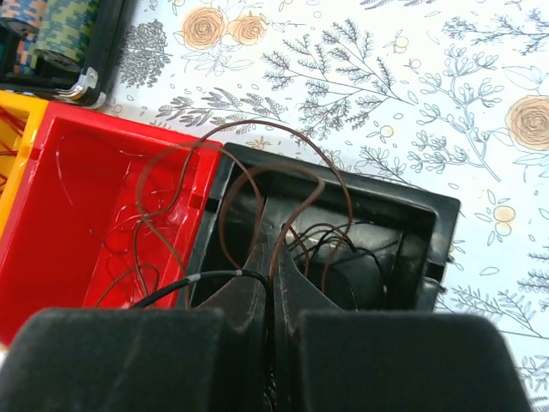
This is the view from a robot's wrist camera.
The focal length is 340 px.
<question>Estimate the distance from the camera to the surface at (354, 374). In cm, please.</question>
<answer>3.0 cm</answer>
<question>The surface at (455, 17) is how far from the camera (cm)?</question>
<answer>24.2 cm</answer>
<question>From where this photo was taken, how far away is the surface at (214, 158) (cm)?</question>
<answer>17.9 cm</answer>
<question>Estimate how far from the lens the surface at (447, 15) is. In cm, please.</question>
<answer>24.3 cm</answer>
